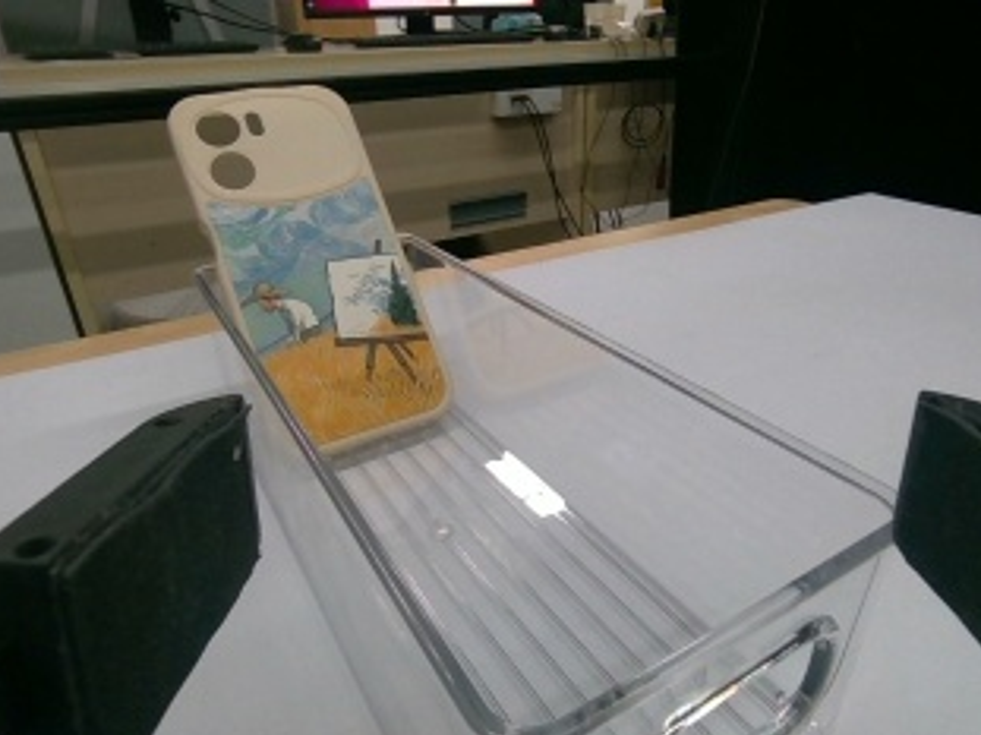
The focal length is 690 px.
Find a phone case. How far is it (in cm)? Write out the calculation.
Pixel: (269, 146)
Edge pixels: (251, 90), (371, 436)
Apparent span = √((371 - 251)² + (436 - 90)²) = 366 px
Physical span ≈ 16.6 cm
Distance = focal length · physical span / apparent span = 690 · 16.6 / 366 = 31.3 cm
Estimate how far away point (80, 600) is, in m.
0.058
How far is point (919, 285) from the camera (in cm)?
45.3
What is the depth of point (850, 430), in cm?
30.2
